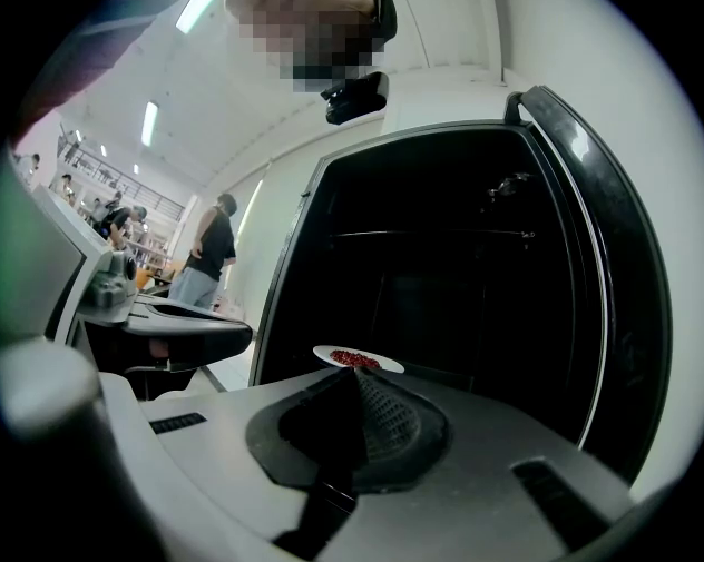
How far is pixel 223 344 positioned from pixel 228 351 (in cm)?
1.1

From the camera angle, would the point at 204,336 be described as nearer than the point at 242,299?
Yes

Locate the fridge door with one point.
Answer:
[619, 276]

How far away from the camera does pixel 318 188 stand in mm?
291

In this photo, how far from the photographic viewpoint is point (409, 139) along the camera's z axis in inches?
8.45

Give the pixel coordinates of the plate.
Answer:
[328,352]

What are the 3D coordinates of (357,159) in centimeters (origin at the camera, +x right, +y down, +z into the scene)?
(0.9, -22.7, 27.2)

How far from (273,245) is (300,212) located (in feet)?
3.742

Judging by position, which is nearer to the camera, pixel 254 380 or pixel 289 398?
pixel 289 398

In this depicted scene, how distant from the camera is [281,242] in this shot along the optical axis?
1248 millimetres

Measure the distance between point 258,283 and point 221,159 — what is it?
2.733 m

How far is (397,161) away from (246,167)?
2.878 m

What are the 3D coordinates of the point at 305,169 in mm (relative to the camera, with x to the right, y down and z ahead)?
(-428, -1026, 1348)

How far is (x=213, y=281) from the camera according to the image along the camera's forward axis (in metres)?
0.955

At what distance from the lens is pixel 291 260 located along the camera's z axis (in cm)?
26.4

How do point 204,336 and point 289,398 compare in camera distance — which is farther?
point 204,336

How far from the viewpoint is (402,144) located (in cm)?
22.5

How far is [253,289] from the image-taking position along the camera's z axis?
1279 millimetres

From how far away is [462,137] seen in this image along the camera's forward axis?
179 mm
